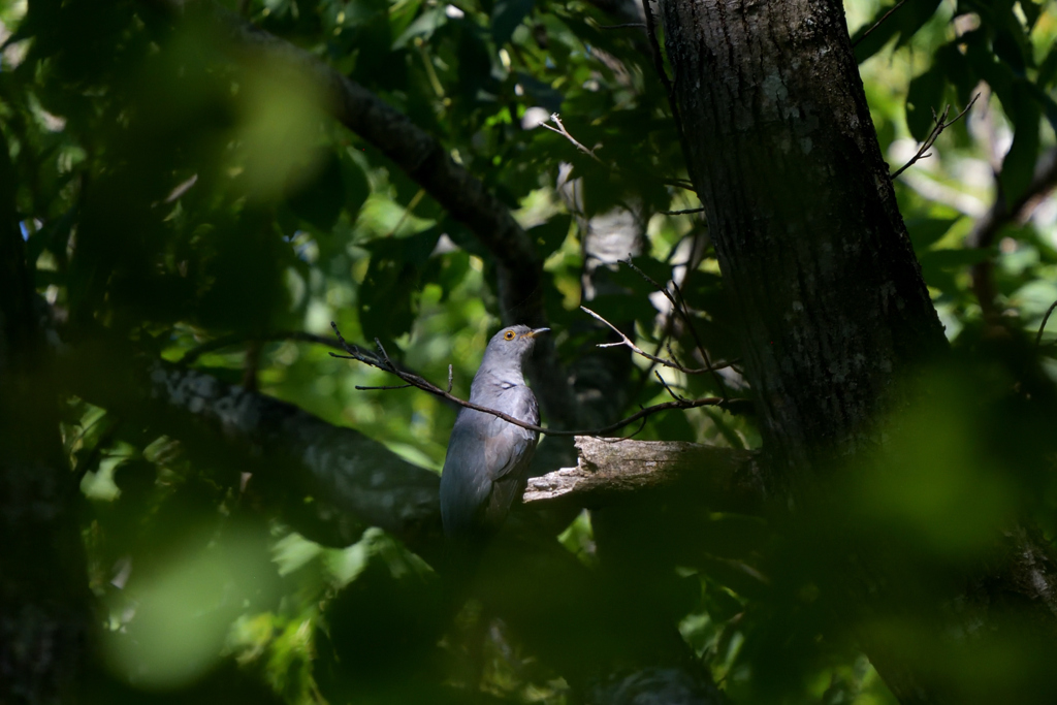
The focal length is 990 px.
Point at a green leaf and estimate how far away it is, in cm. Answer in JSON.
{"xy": [1021, 146], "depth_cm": 98.2}
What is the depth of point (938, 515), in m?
0.504
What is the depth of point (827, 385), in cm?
76.8
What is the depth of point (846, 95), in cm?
76.8
